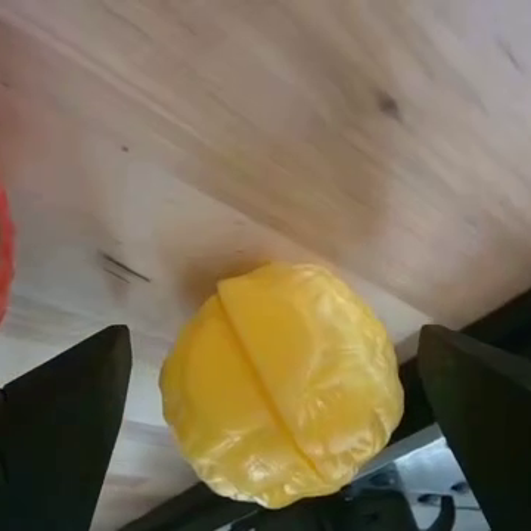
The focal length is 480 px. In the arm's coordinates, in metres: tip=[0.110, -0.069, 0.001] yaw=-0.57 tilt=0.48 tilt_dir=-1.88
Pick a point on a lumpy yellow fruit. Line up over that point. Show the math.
Lumpy yellow fruit: pixel (282, 388)
Spot straight below the gripper: (277, 297)
Error right in the image ≈ -0.007 m
Error up in the image ≈ 0.020 m, ignoring height (the point only appears below the landing spot because of the viewpoint)
Image right, in the arm's axes = (cos(yaw), sin(yaw)) = (cos(-0.57), sin(-0.57)) = (0.842, -0.540)
Image up, in the arm's axes = (-sin(yaw), cos(yaw)) = (0.540, 0.842)
Move = error right × image right + error up × image up = -0.007 × (0.842, -0.540) + 0.020 × (0.540, 0.842) = (0.005, 0.021) m
New position = tip + move = (0.110, -0.069) + (0.005, 0.021) = (0.115, -0.048) m
Distance to move = √(0.005² + 0.021²) = 0.022 m
Lined up already (within 0.02 m)? 0.022 ≥ 0.02, so no
